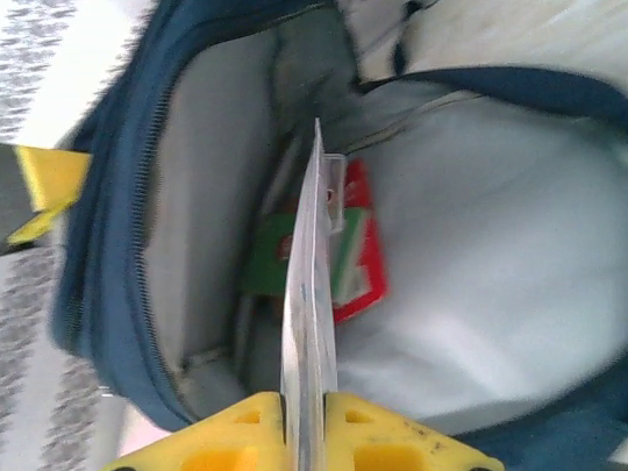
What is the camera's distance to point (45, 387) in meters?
0.774

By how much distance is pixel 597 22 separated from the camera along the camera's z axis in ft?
1.197

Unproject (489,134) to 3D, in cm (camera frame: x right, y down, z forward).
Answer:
(13.7, -7.9, 36.2)

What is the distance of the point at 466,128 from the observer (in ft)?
1.219

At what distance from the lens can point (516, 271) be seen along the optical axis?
31.5 centimetres

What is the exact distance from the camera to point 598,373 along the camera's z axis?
269 millimetres

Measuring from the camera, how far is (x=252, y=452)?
2.72 inches

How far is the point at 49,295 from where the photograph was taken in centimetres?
83.1

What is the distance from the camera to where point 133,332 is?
190 millimetres

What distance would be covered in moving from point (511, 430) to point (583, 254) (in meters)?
0.123

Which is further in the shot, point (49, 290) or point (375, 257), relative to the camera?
point (49, 290)

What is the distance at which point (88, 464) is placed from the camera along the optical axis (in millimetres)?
775

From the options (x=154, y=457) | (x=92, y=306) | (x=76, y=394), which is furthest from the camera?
(x=76, y=394)

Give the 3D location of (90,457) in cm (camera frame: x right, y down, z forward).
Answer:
(-39.4, 39.1, 78.0)

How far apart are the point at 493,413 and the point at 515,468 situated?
33mm

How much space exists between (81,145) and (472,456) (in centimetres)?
25.4

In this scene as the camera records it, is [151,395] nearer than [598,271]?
Yes

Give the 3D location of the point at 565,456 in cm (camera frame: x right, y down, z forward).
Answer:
(14.3, 12.5, 25.8)

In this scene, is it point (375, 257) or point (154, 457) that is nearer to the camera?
point (154, 457)

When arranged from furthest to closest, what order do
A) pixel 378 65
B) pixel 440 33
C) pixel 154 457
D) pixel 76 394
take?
pixel 76 394
pixel 378 65
pixel 440 33
pixel 154 457

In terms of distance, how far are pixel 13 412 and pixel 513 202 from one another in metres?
0.816

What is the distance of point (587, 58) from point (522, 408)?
0.270 meters
